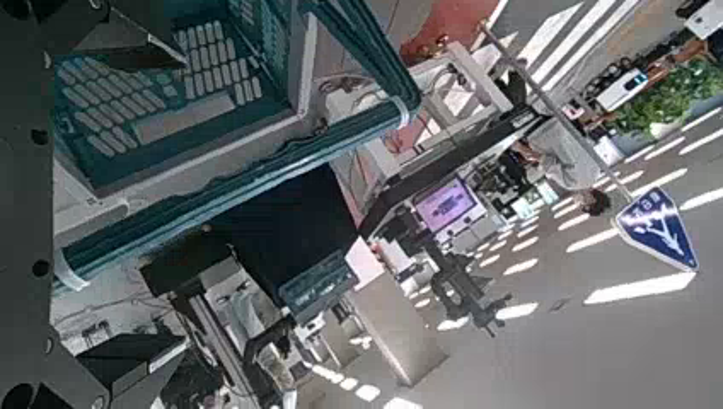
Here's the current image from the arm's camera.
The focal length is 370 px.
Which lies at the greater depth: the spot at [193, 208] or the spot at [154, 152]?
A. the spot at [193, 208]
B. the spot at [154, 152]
B
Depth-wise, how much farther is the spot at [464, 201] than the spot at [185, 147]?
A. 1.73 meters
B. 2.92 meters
A
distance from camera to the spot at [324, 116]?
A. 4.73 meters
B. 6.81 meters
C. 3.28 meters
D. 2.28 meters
D
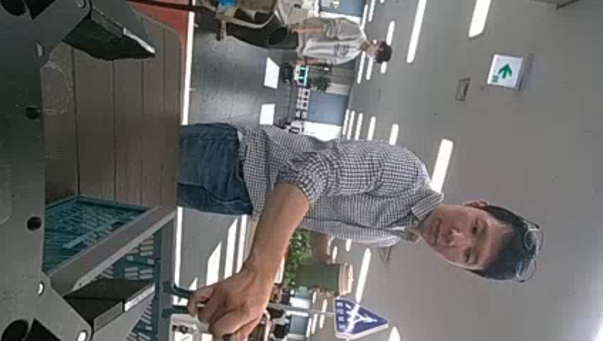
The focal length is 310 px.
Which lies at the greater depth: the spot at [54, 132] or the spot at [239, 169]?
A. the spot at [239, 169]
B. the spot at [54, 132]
A
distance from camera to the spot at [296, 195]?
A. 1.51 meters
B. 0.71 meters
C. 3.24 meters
B
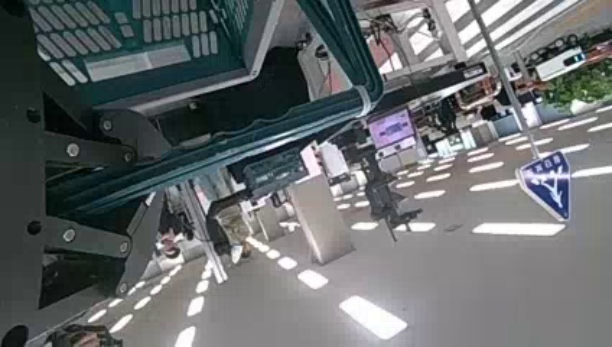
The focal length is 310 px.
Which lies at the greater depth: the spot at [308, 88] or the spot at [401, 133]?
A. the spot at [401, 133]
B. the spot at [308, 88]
B
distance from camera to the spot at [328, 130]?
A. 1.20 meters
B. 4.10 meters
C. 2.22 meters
C
